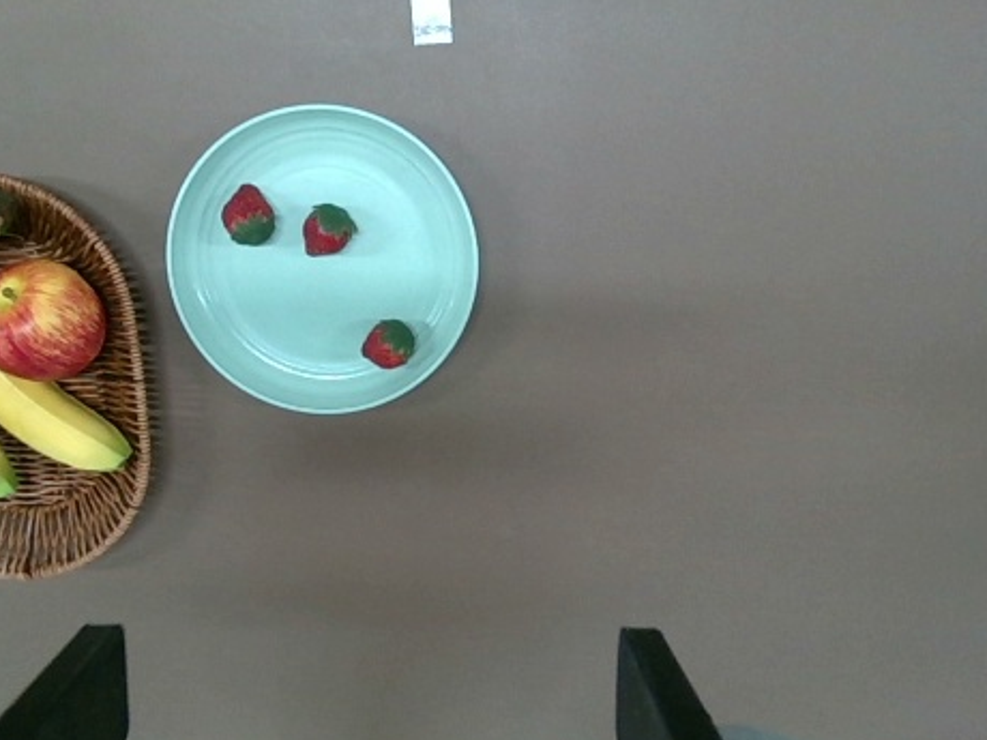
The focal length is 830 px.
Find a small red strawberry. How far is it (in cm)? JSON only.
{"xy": [327, 230], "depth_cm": 51.3}
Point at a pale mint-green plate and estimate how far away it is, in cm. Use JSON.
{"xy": [275, 316], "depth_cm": 55.7}
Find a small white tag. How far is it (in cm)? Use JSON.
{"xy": [432, 26], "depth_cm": 51.6}
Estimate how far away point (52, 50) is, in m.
0.53
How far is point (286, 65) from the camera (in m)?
0.53
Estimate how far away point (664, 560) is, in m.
0.59
